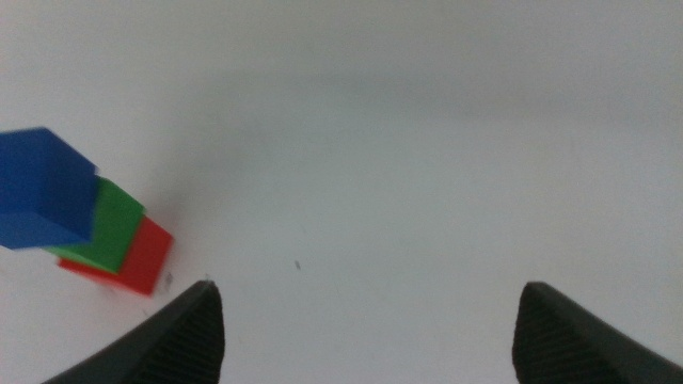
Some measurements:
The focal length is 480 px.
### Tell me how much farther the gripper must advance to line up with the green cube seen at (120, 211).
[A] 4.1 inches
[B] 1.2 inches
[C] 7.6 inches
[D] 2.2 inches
C

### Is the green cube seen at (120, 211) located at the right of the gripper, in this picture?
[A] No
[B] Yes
A

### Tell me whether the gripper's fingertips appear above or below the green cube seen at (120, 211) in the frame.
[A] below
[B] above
A

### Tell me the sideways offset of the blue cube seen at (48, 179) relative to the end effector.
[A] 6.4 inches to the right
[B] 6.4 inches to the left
B

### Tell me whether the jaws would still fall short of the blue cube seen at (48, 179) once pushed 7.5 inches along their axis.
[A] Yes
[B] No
B

